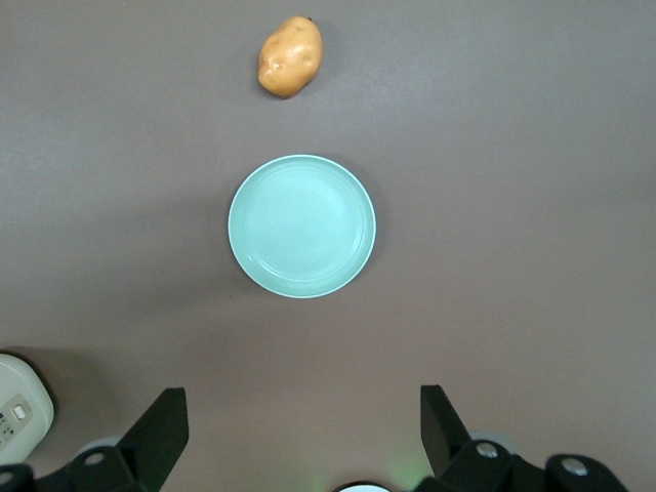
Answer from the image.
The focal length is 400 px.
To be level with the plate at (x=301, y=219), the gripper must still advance 39cm.
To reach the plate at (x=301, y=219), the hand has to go left.
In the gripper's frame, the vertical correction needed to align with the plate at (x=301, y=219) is 4cm up.
